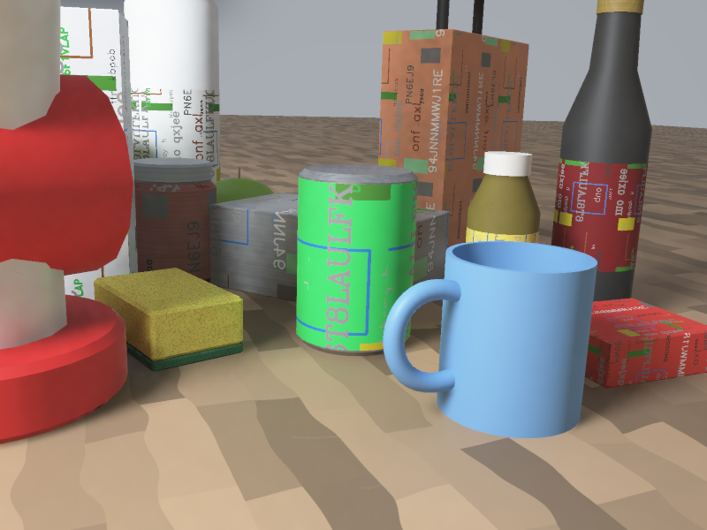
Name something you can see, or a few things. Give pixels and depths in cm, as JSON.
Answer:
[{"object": "can", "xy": [353, 253], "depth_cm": 41.7}, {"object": "box", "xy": [642, 344], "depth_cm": 40.1}]

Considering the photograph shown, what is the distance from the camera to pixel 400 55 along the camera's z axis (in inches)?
23.61

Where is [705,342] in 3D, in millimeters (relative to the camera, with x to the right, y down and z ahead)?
(206, 45, 420)

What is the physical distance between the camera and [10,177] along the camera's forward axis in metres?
0.309

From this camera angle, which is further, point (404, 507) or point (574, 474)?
point (574, 474)

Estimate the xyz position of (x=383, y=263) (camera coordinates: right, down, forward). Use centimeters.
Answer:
(1.8, -0.1, 42.3)

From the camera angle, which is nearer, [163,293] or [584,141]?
[163,293]

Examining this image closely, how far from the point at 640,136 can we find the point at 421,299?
0.245 m

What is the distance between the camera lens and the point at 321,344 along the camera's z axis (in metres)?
0.436

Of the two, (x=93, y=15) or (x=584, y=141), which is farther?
(x=584, y=141)

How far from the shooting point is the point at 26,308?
33.7 cm

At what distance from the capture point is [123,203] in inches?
13.86

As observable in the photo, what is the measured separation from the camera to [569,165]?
50.1 cm

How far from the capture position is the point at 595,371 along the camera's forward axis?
15.96 inches

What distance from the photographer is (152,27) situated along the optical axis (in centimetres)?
65.3

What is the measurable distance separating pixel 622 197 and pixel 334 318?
0.718 feet

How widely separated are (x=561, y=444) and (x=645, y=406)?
73 mm

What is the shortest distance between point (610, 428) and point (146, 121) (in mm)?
504
